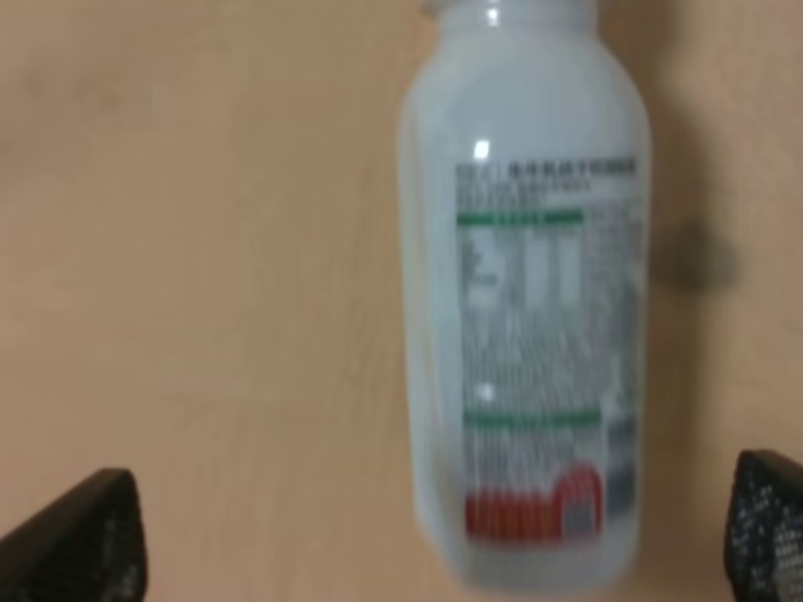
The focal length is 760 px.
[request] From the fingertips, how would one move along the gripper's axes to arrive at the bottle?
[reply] I can touch the bottle with my fingertips by moving 0.025m to the right, 0.045m up and 0.060m forward.
